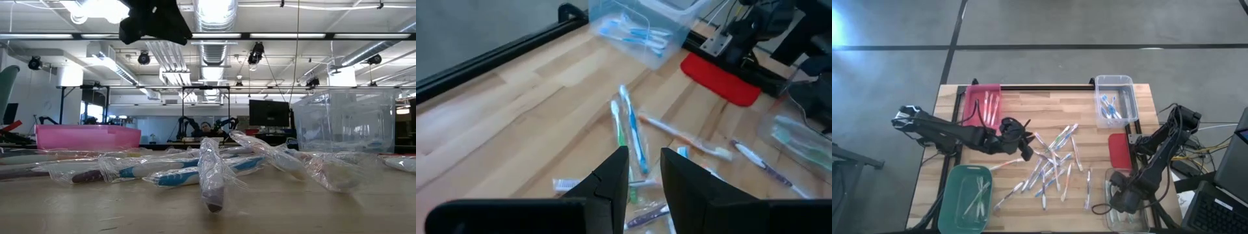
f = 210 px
Please tell me the depth of the blue toothbrush located at 632,133 as seen from the camera. [cm]
About 36.7 centimeters from the camera.
From where this photo was taken, how far away is point 617,93? [cm]
About 42.5 centimeters.
Say the depth of point 625,44. [cm]
Close to 49.8 centimeters.
i need the depth for point 571,148
[cm]
Looks like 33.9 centimeters.
closer to camera: point 651,67 or point 543,79?
Point 543,79 is nearer the lens.
Work out whether point 479,12 or point 644,171 is the more distant one.
I think point 479,12.
